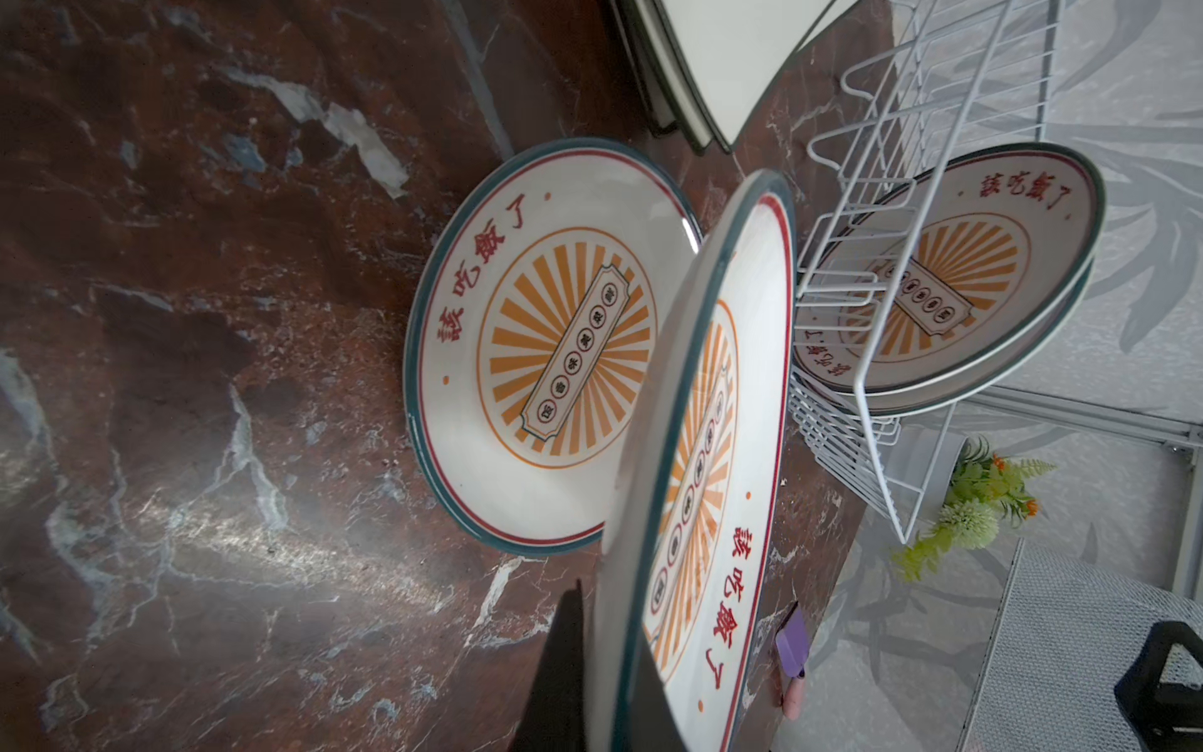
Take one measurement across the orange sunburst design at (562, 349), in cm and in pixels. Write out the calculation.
True span: about 12.1 cm
Opposite edges: (527, 462), (600, 230)
Apparent span = sqrt((600 - 527)^2 + (462 - 230)^2) = 243 px
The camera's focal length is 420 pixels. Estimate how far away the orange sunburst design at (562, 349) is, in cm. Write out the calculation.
Depth = focal length * true span / apparent span = 420 * 12.1 / 243 = 20.9 cm
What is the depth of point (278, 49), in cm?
13.3
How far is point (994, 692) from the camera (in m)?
0.638
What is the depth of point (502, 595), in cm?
24.1
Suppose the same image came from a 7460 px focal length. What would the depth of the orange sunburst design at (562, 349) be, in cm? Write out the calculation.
Depth = focal length * true span / apparent span = 7460 * 12.1 / 243 = 371.5 cm
